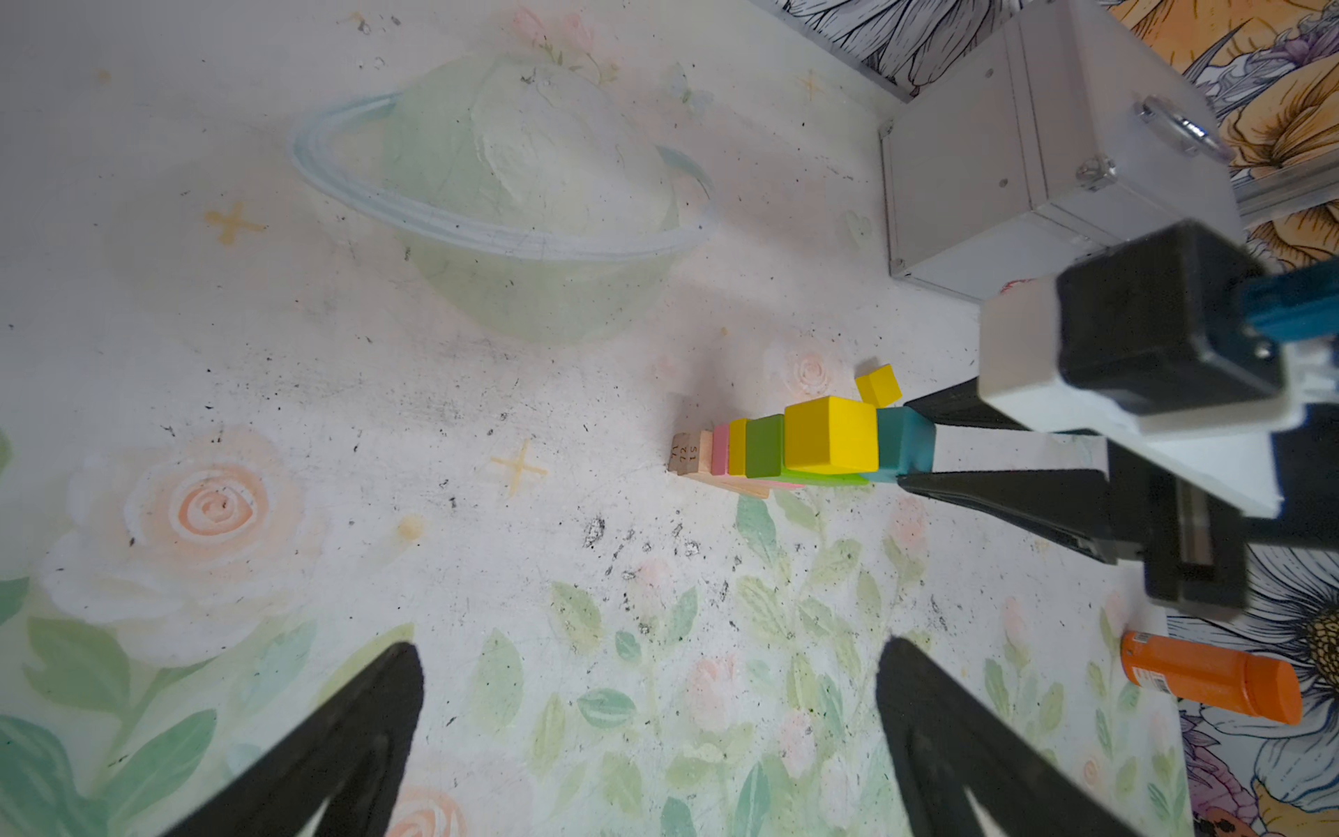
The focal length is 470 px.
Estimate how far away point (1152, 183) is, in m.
0.341
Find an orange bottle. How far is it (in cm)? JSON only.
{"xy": [1174, 675], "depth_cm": 47.6}
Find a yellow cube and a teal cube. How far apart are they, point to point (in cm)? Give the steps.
Yellow cube: pixel (830, 425), depth ≈ 20.8 cm
Teal cube: pixel (904, 428), depth ≈ 22.1 cm
Gap across the image ≈ 4.0 cm
Depth gap = 22.1 - 20.8 = 1.3 cm
Total distance = sqrt(gap across the image^2 + depth gap^2) = sqrt(4.0^2 + 1.3^2) = 4.2 cm
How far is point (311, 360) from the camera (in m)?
0.245
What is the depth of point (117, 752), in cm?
19.4
